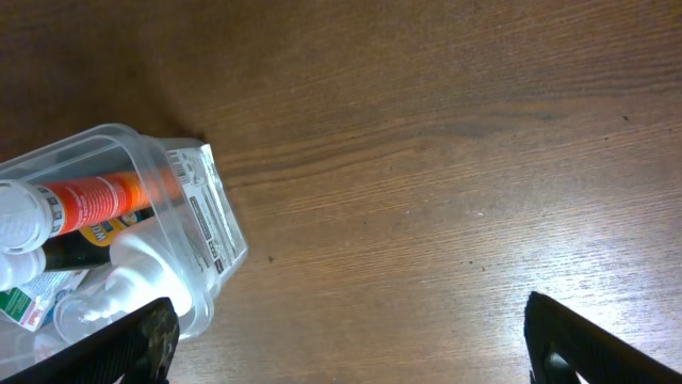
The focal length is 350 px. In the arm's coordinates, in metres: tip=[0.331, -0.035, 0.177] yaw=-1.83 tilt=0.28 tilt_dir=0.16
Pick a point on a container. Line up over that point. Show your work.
Container: pixel (108, 149)
Where the gripper would land: (366, 193)
Offset right in the image ~ -0.145 m
Offset up in the image ~ 0.039 m
Image right, in the arm's axes = (cos(yaw), sin(yaw)) = (cos(-1.83), sin(-1.83)) = (-0.256, -0.967)
Image up, in the arm's axes = (-sin(yaw), cos(yaw)) = (0.967, -0.256)
Move = offset right * image right + offset up * image up = -0.145 * (-0.256, -0.967) + 0.039 * (0.967, -0.256) = (0.075, 0.130) m
New position = tip + move = (0.331, -0.035) + (0.075, 0.130) = (0.406, 0.095) m
Distance to move = sqrt(0.075**2 + 0.130**2) = 0.150 m
Lined up before moving (within 0.02 m)? 0.150 >= 0.02, so no
